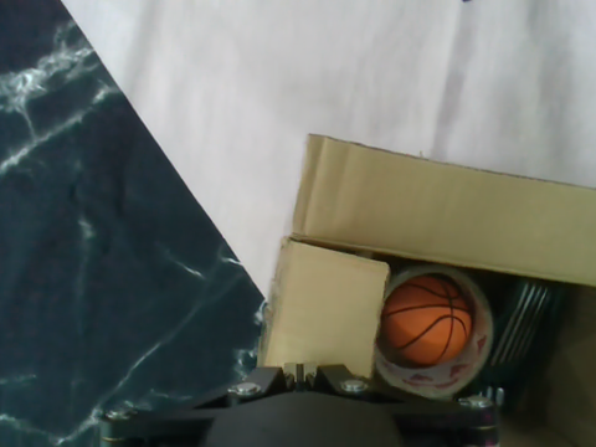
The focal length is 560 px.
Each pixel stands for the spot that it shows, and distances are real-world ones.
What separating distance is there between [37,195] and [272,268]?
0.581 feet

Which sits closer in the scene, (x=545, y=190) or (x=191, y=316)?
(x=545, y=190)

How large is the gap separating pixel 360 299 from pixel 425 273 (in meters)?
0.10

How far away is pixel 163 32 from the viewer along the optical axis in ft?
1.35

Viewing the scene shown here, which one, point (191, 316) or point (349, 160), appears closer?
point (349, 160)

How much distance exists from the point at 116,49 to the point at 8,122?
9.3 centimetres

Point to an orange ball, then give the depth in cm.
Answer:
(427, 319), 36.5 cm

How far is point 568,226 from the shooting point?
0.871ft

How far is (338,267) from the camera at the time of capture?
276 mm

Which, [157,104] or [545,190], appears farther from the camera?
[157,104]

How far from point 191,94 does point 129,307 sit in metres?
0.16

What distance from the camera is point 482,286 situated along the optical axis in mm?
378

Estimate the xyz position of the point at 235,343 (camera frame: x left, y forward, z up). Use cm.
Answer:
(4.7, 42.4, -9.0)

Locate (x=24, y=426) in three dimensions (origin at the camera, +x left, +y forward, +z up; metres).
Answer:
(0.198, 0.415, -0.147)

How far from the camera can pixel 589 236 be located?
269mm

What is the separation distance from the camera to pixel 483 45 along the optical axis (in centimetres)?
42.3

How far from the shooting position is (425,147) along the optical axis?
1.391 ft

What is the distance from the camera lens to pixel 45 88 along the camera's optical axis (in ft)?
1.35
